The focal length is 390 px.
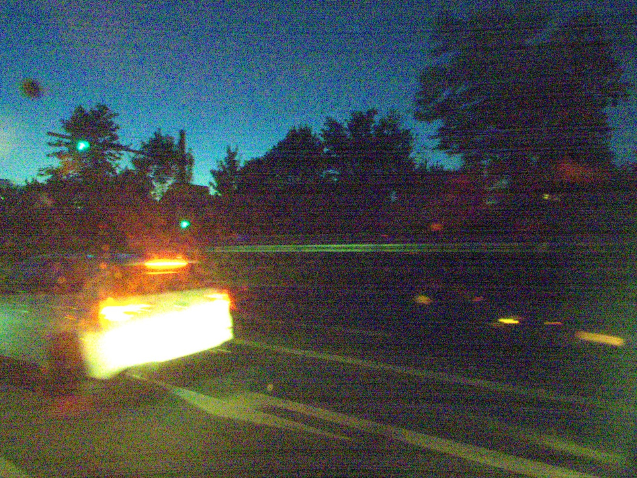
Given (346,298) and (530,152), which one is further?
(530,152)

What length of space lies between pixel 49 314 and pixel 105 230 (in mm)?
30950

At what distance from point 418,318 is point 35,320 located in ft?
22.7

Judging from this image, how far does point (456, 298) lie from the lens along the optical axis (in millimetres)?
11873

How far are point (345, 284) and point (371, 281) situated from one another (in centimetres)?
99

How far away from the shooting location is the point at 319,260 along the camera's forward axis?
1715cm

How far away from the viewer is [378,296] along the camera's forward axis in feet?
41.6

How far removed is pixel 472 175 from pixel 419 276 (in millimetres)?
5893

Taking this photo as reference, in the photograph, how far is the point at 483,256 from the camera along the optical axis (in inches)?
637

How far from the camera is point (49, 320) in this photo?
4145 mm

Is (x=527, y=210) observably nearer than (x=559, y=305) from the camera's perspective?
No

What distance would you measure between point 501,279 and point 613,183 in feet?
97.5

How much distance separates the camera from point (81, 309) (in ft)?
13.0

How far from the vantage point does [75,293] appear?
179 inches

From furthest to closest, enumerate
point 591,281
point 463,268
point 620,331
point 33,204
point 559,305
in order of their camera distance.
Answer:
point 33,204, point 463,268, point 591,281, point 559,305, point 620,331

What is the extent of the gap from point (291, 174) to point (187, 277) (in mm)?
43812

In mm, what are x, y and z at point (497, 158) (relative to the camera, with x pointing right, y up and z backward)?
(7377, 3182, -15965)

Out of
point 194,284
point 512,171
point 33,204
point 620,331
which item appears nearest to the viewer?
point 194,284

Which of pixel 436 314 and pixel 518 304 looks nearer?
pixel 436 314

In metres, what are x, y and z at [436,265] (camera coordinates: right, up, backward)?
(4.27, -0.91, -13.95)

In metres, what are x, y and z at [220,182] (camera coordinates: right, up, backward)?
(-6.45, 3.60, -26.05)

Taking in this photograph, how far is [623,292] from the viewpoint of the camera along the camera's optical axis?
1027cm

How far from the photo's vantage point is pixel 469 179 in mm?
16893
